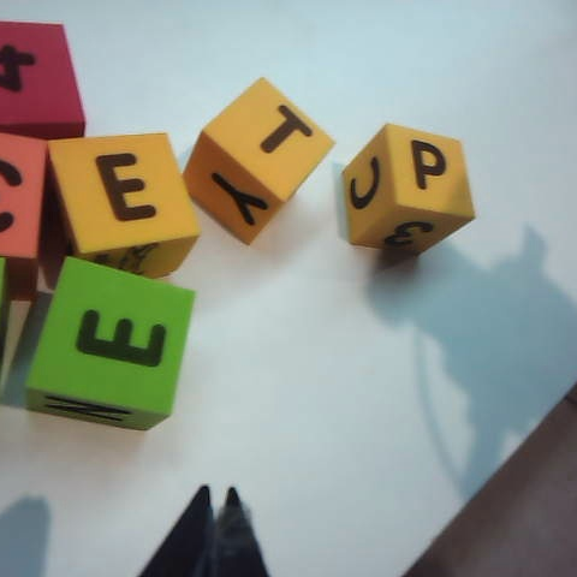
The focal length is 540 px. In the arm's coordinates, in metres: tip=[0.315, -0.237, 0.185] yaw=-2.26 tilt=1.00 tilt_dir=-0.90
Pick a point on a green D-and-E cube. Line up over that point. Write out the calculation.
Green D-and-E cube: at (111, 345)
Going straight down, the gripper lands at: (126, 535)
Gap right in the image ≈ -0.020 m
Gap up in the image ≈ 0.061 m
Image right, in the arm's axes = (cos(yaw), sin(yaw)) = (cos(-2.26), sin(-2.26)) = (-0.636, -0.772)
Image up, in the arm's axes = (-sin(yaw), cos(yaw)) = (0.772, -0.636)
Move = gap right × image right + gap up × image up = -0.020 × (-0.636, -0.772) + 0.061 × (0.772, -0.636) = (0.060, -0.023) m
Goal = tip + move = (0.315, -0.237) + (0.060, -0.023) = (0.375, -0.260) m
Distance to move = √(0.060² + (-0.023)²) = 0.064 m
Lined up to begin with (within 0.02 m)? 0.064 ≥ 0.02, so no
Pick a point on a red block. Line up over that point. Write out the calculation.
Red block: at (7, 71)
Going straight down, the gripper lands at: (126, 535)
Gap right in the image ≈ -0.077 m
Gap up in the image ≈ 0.166 m
Image right, in the arm's axes = (cos(yaw), sin(yaw)) = (cos(-2.26), sin(-2.26)) = (-0.636, -0.772)
Image up, in the arm's axes = (-sin(yaw), cos(yaw)) = (0.772, -0.636)
Move = gap right × image right + gap up × image up = -0.077 × (-0.636, -0.772) + 0.166 × (0.772, -0.636) = (0.177, -0.046) m
Goal = tip + move = (0.315, -0.237) + (0.177, -0.046) = (0.492, -0.283) m
Distance to move = √(0.177² + (-0.046)²) = 0.183 m
Lined up to begin with (within 0.02 m)? 0.183 ≥ 0.02, so no
